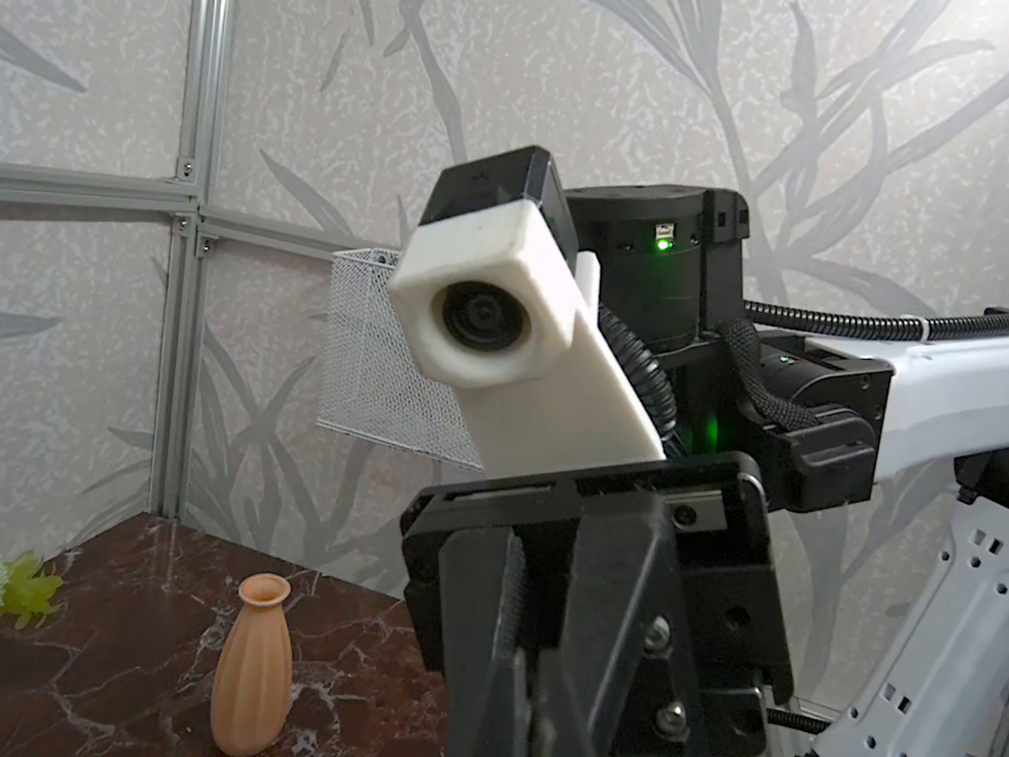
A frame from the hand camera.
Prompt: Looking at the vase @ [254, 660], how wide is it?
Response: About 5.4 centimetres.

